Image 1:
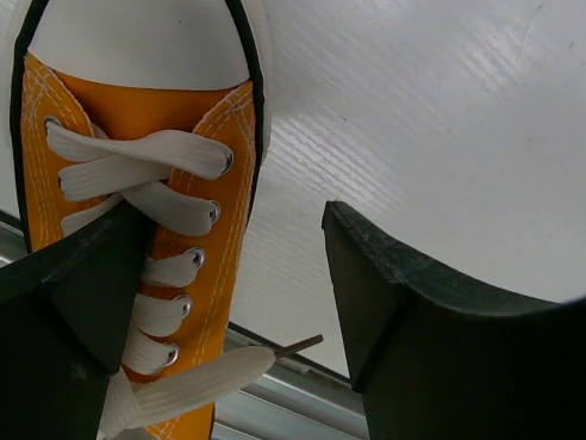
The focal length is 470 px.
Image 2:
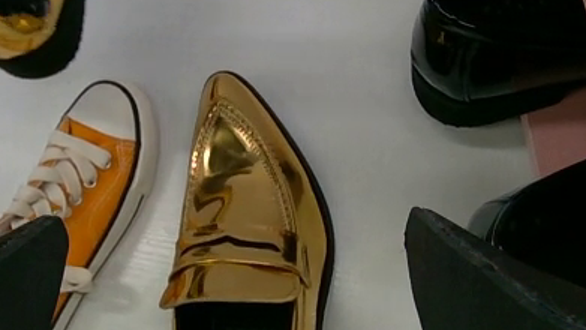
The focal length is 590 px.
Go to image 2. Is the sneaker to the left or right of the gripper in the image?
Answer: left
